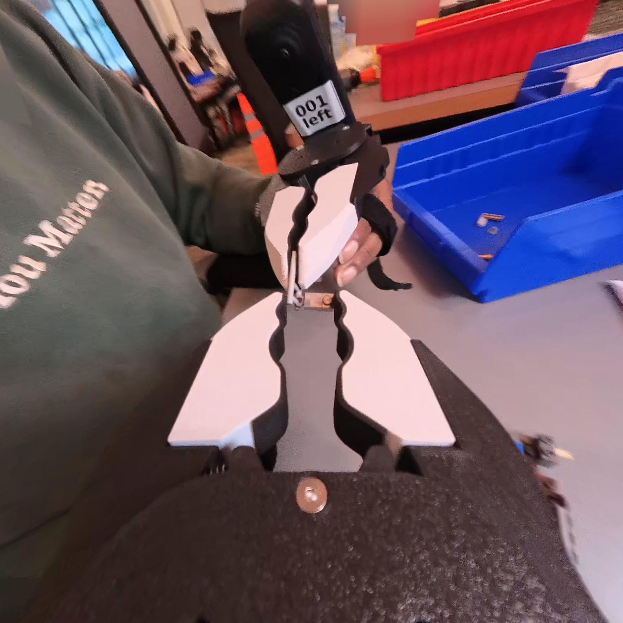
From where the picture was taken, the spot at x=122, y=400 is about 0.19 m away.
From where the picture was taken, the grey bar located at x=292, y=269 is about 0.14 m away.
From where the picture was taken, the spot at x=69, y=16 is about 3.39 m away.
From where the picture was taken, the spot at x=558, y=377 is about 0.21 m away.
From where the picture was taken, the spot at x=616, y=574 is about 0.14 m away.
